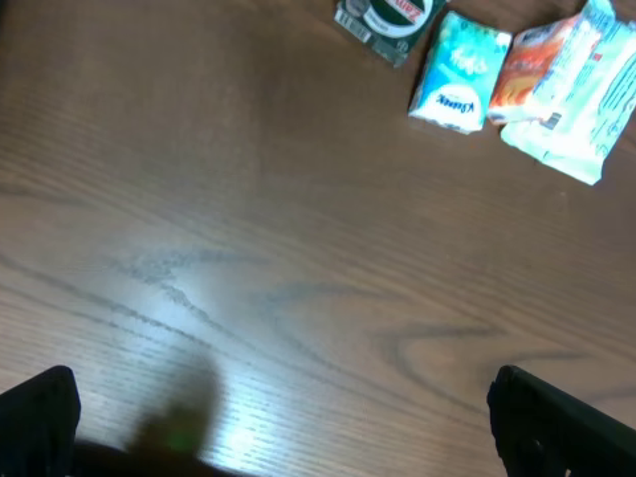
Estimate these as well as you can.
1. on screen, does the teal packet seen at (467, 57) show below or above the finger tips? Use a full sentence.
In the picture, the teal packet seen at (467, 57) is above the finger tips.
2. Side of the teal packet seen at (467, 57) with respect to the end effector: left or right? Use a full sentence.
Horizontally, the teal packet seen at (467, 57) is offset from the gripper to the right.
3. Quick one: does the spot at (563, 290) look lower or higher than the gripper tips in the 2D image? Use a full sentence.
In the 2D image, the spot at (563, 290) appears higher than the gripper tips.
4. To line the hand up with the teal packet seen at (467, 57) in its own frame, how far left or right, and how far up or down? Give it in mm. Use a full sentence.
To center the teal packet seen at (467, 57) on the tool axis, the gripper moves 138mm to the right and 54mm up.
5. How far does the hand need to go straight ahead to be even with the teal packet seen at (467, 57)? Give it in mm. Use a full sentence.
The gripper's remaining advance to be level with the teal packet seen at (467, 57) is 271mm.
